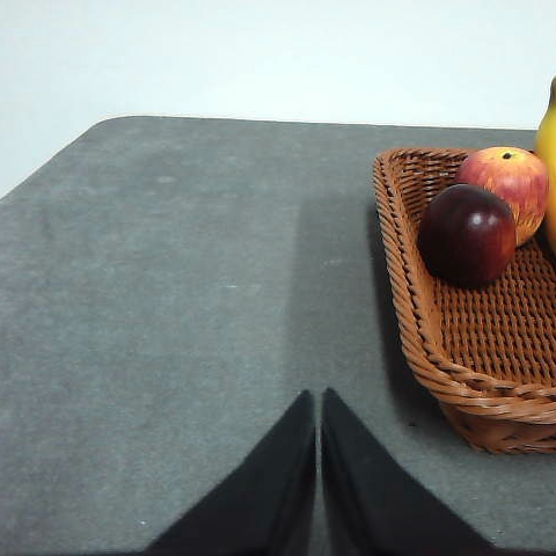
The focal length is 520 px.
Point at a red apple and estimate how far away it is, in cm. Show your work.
Pixel: (507, 170)
Edges: (480, 150), (543, 218)
Span in the image = sqrt((543 - 480)^2 + (218 - 150)^2) = 93 px
Physical span ≈ 6.7 cm
Depth = focal length * physical span / span in the image = 520 * 6.7 / 93 = 37.5 cm
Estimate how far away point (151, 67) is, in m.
0.66
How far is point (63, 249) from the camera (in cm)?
39.9
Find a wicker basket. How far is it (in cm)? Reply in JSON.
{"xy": [531, 371], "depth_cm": 29.2}
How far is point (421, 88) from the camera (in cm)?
67.7
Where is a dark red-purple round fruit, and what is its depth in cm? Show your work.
Pixel: (468, 228)
Edges: (423, 216), (513, 254)
Span in the image = sqrt((513 - 423)^2 + (254 - 216)^2) = 98 px
Physical span ≈ 6.2 cm
Depth = focal length * physical span / span in the image = 520 * 6.2 / 98 = 32.9 cm
